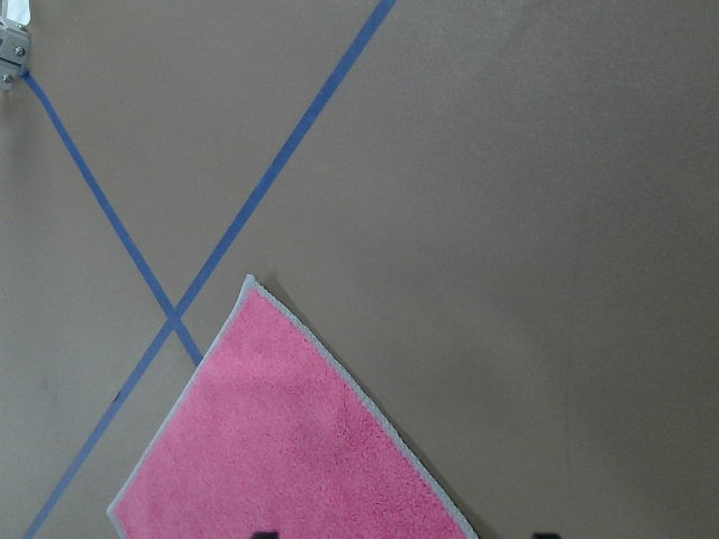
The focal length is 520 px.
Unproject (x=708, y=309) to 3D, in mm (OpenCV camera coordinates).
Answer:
(138, 17, 204)

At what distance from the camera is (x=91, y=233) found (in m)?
0.46

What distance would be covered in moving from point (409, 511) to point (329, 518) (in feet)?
0.17

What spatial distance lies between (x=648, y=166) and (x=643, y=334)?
71 mm

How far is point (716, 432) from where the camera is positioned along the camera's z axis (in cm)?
20.0

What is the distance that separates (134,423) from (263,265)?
18.0cm

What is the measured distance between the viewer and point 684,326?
0.21 meters

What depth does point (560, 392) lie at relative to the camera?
0.763 feet

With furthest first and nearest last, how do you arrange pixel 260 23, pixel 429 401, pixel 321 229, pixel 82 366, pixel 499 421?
pixel 82 366, pixel 260 23, pixel 321 229, pixel 429 401, pixel 499 421

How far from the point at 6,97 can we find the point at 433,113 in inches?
21.04

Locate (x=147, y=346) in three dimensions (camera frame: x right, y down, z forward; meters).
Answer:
(-0.164, 0.061, 0.401)

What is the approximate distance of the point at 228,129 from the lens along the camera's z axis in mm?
366

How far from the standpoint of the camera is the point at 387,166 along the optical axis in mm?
291

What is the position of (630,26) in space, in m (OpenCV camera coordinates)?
(0.119, -0.106, 0.226)

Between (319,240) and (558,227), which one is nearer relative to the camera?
(558,227)

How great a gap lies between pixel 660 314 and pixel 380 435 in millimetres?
147

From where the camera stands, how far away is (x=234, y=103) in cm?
36.5

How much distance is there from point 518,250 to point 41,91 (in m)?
0.52

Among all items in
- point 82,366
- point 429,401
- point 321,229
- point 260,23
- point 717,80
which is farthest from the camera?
point 82,366

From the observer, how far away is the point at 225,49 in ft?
1.23

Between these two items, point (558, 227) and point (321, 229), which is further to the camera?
point (321, 229)

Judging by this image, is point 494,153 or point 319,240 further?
point 319,240

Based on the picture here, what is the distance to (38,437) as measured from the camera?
1.591 feet
